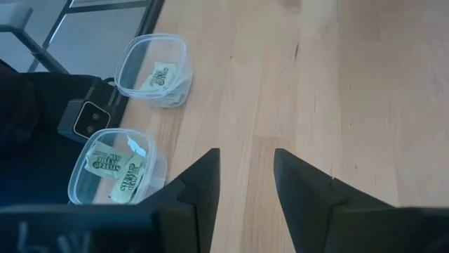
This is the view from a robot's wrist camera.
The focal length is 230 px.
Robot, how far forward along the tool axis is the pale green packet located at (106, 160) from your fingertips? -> 124 millimeters from the fingertips.
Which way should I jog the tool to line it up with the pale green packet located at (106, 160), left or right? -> The pale green packet located at (106, 160)? left.
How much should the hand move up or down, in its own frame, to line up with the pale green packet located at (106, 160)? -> You'd move 67 millimeters down.
